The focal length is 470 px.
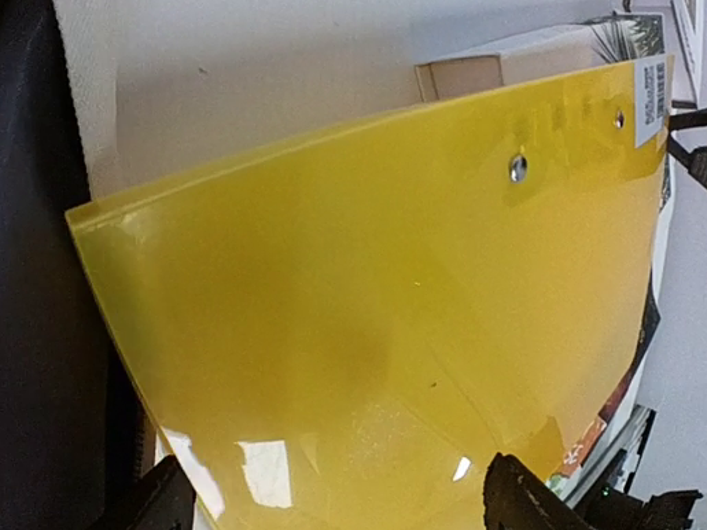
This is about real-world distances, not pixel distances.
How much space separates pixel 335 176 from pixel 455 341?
0.064 m

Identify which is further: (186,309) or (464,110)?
(464,110)

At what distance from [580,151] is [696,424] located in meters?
0.631

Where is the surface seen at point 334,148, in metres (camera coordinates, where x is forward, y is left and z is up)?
(0.090, 0.004, 0.023)

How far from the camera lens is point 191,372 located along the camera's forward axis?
83mm

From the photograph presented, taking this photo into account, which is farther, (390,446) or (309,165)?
(390,446)

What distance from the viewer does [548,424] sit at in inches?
7.87

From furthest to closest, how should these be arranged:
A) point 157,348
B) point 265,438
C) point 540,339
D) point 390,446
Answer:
point 540,339, point 390,446, point 265,438, point 157,348

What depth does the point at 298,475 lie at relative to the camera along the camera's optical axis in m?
0.107

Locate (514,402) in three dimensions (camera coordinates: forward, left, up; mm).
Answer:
(167, -61, -53)

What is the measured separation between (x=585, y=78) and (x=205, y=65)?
12.8 cm

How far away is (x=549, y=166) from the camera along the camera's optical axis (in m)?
0.141

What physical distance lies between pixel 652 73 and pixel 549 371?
0.159 meters

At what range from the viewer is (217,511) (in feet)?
0.312

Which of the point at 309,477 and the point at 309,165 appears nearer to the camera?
the point at 309,165

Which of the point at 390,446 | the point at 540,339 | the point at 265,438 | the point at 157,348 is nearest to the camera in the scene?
the point at 157,348

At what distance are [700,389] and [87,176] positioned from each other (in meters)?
0.730

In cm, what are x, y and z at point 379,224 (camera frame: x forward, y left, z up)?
(10.2, -0.6, 0.9)

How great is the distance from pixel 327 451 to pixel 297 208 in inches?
2.43

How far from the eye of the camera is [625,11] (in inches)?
12.01

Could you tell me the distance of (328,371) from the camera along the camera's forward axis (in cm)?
10.4

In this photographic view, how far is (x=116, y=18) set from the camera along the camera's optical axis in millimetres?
96

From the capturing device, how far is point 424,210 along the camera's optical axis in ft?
0.361
